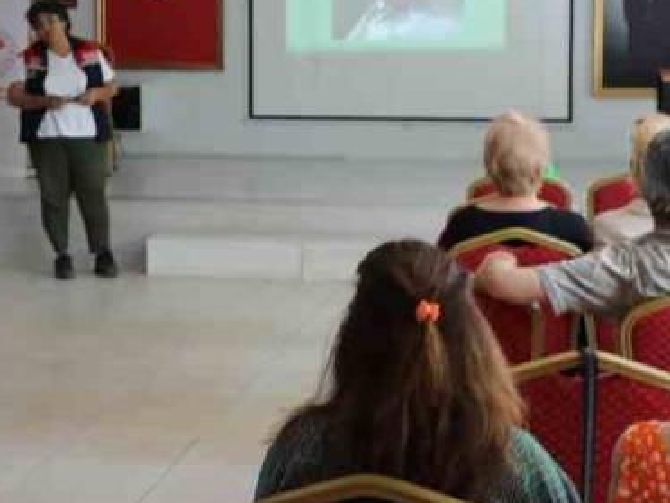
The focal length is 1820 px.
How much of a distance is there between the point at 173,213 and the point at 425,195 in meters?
1.64

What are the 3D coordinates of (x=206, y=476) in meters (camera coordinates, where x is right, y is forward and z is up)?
(-0.39, 5.58, -0.69)

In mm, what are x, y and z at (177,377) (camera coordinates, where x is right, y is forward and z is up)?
(-613, 7076, -489)

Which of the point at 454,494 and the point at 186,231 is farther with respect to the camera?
the point at 186,231

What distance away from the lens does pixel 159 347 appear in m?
7.75

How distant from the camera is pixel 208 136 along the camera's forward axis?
46.0ft

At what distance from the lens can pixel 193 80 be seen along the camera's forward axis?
13938 mm

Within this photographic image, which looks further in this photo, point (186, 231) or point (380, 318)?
point (186, 231)

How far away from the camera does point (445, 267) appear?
97.6 inches

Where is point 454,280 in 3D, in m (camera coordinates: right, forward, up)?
(0.16, 2.48, -0.04)

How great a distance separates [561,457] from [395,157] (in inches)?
416

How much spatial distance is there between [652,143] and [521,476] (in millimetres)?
1836

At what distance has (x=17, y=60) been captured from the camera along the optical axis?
12.6 meters

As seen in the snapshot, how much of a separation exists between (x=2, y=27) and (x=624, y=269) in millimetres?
9117

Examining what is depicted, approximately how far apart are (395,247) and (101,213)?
7.58m

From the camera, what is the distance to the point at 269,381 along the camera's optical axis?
7056 mm

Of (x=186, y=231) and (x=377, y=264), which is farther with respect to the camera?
(x=186, y=231)

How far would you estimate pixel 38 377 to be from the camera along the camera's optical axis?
23.2 feet

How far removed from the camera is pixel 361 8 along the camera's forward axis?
13.9 meters

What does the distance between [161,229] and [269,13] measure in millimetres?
3626

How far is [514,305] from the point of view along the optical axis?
443 centimetres
